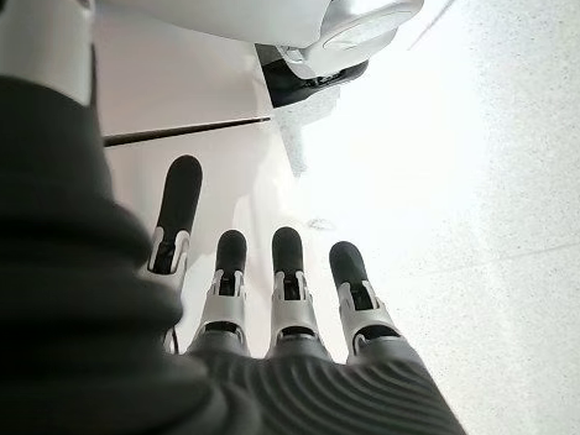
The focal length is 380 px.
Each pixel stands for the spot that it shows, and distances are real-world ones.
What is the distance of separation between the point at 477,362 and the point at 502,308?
9.5 cm

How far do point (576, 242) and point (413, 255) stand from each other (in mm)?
217

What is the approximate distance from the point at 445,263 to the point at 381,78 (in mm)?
301

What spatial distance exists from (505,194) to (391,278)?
0.21 metres

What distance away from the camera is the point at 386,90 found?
58.4 cm

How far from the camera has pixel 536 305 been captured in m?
0.66

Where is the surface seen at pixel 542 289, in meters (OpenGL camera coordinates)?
(0.365, -0.099, -0.648)

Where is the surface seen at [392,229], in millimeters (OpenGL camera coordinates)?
(159, -15, -640)

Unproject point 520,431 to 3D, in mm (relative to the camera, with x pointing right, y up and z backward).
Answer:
(345, -320, -702)

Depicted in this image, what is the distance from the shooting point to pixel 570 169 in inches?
23.57

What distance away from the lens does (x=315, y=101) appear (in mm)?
596

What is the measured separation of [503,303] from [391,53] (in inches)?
16.20

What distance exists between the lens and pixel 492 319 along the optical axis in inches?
26.19

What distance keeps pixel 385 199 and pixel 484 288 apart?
19.5cm

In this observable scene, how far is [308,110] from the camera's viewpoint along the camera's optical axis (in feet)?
1.97

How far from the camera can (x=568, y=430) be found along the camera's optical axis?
697 millimetres

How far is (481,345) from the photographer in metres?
0.68

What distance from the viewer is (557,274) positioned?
0.64m
